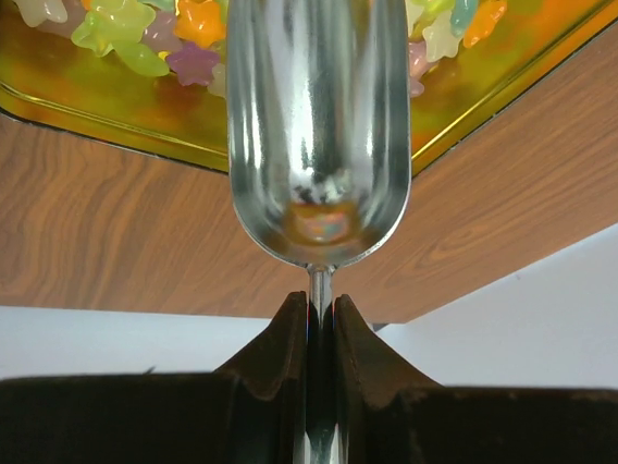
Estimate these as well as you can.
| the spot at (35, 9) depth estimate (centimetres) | 15.7 |
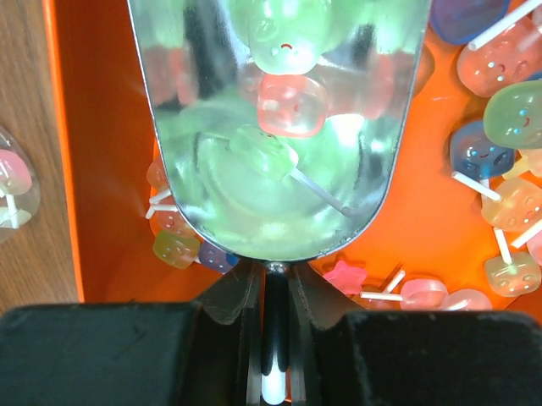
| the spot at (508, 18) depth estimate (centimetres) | 9.6 |
